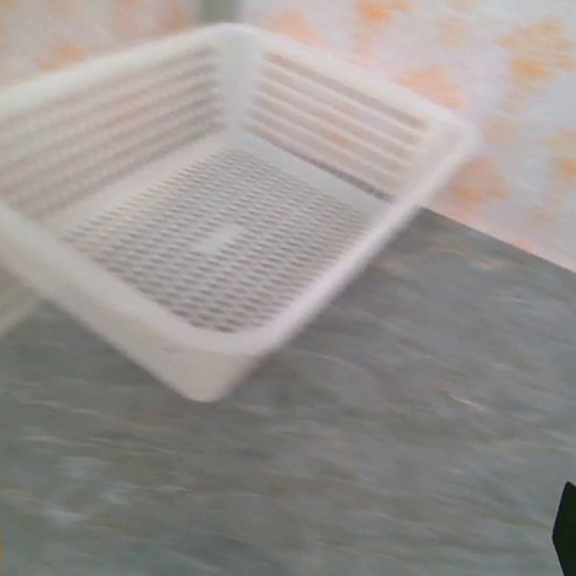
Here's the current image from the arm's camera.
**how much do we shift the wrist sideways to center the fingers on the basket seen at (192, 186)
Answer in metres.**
Left: 0.075 m.

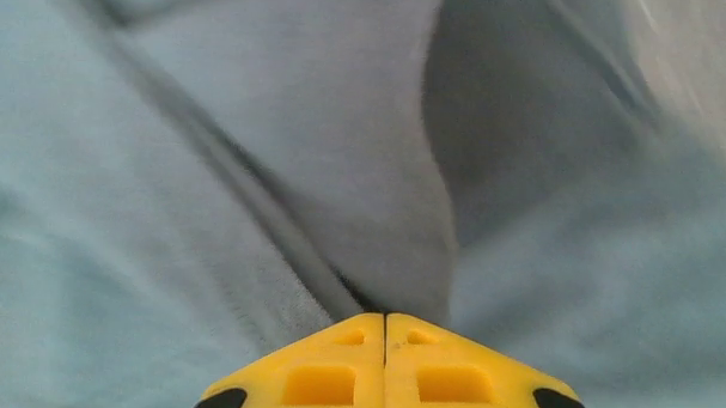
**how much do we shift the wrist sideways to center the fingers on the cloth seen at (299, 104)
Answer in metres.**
Left: 0.028 m.

